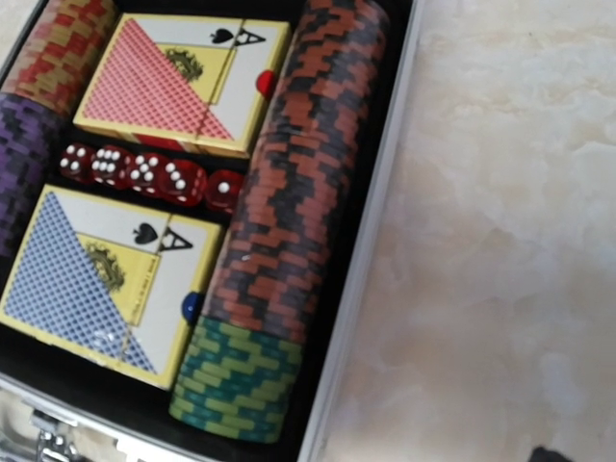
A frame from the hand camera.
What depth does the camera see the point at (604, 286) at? From the viewpoint of this photo, the point at (604, 286) is 17.8 cm away.
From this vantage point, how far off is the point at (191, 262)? The z-distance from the camera to the point at (191, 262) is 18.3 cm.
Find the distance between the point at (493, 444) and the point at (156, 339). Straight-line distance, the point at (493, 444) to the point at (156, 339): 13.2 cm.
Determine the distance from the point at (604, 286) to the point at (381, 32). As the crow flies, the point at (604, 286) to the point at (381, 32) is 13.7 cm.
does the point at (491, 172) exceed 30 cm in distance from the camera No.
